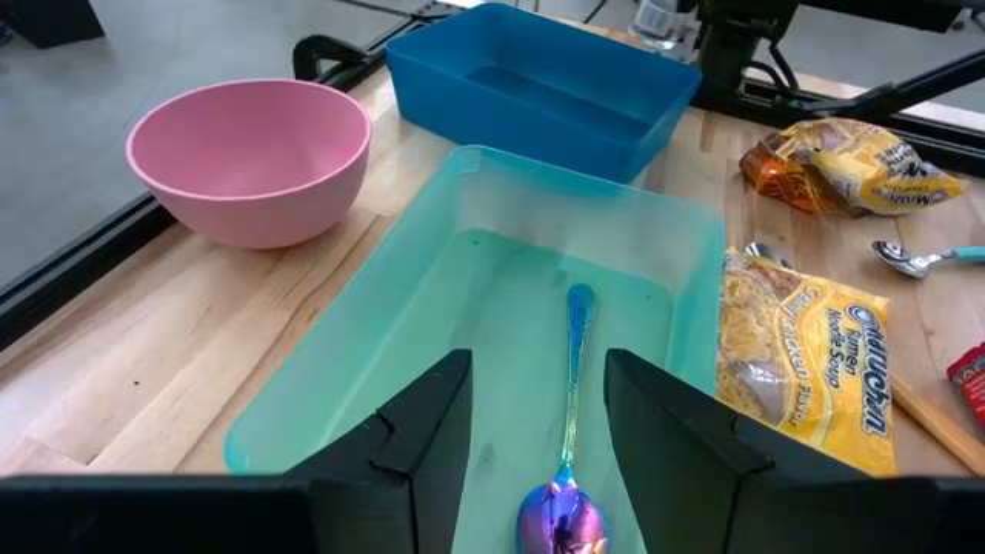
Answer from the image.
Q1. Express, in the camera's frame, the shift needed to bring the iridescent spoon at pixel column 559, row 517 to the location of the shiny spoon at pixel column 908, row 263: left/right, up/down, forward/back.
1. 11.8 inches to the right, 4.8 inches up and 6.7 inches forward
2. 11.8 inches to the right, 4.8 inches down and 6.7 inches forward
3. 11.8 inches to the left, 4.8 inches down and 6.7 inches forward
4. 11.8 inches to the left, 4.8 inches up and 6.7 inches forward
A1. 1.

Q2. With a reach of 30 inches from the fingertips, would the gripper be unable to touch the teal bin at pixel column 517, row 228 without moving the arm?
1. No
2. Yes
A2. 1.

